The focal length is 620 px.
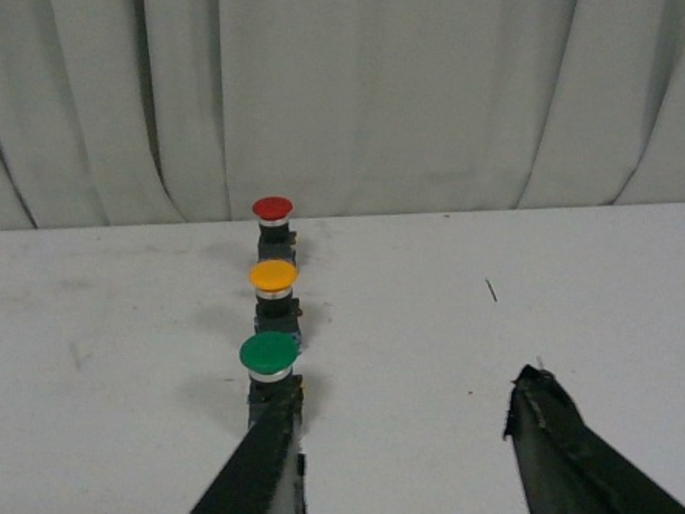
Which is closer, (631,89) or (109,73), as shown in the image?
(109,73)

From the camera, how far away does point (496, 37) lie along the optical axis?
596 mm

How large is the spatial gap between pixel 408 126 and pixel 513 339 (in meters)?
0.250

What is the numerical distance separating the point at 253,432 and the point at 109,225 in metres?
0.675

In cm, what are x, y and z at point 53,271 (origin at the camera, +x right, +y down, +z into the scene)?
(-29.8, 1.5, 62.7)

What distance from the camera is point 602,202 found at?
0.724m

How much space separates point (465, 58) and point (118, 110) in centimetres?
34.7

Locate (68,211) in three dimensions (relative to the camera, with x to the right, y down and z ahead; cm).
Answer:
(-30.9, -5.2, 68.6)

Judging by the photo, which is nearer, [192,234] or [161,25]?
[161,25]

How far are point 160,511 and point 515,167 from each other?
0.503 meters

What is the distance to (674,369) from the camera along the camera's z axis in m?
0.496

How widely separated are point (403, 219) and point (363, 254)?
0.091 meters

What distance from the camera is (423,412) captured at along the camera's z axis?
1.499 ft

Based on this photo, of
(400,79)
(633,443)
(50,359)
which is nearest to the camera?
(633,443)

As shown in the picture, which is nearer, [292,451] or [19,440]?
[292,451]

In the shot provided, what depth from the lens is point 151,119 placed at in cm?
63.3

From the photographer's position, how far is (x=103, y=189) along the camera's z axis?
2.187 ft

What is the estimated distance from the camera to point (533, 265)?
62.7cm

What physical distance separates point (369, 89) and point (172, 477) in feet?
1.326

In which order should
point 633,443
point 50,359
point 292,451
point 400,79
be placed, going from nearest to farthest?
point 292,451
point 633,443
point 50,359
point 400,79

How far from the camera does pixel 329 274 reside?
61.4 centimetres

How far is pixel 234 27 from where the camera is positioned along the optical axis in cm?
57.0

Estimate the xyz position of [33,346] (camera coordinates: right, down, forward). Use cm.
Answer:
(-26.9, 7.7, 52.7)
